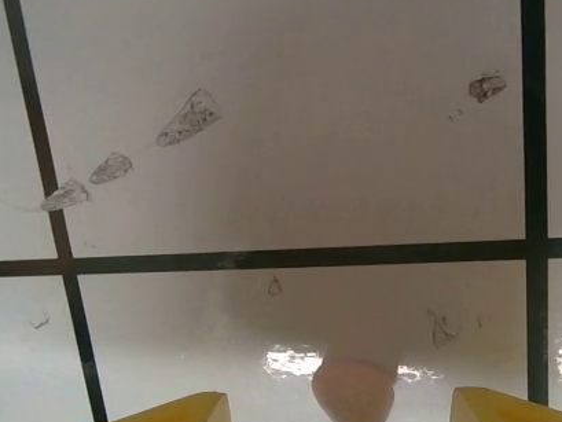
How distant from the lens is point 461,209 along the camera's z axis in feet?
0.33

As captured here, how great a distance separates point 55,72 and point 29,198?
1.13 inches

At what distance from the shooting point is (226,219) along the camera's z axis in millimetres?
113

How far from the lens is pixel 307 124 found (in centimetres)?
10.4

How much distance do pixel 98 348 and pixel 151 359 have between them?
0.01 m

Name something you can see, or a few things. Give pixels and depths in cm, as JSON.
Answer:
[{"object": "tiny pink stemmed earbud", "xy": [352, 397], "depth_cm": 10.9}, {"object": "white tiled table", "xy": [301, 88], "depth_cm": 10.3}]

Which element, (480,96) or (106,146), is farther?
(106,146)

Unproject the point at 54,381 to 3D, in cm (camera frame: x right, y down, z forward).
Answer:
(-5.4, 4.1, 13.5)

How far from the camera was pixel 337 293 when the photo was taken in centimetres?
11.0

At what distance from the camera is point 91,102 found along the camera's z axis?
11.5 centimetres

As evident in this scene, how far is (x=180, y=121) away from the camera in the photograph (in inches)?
4.36

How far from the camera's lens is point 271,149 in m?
0.11

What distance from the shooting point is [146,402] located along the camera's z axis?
0.423 feet

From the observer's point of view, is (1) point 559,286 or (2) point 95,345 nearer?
(1) point 559,286

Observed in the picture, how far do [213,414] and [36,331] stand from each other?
6.9 centimetres

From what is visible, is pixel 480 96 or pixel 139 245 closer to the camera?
pixel 480 96

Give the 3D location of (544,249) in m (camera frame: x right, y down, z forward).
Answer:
(0.049, 0.007, 0.097)
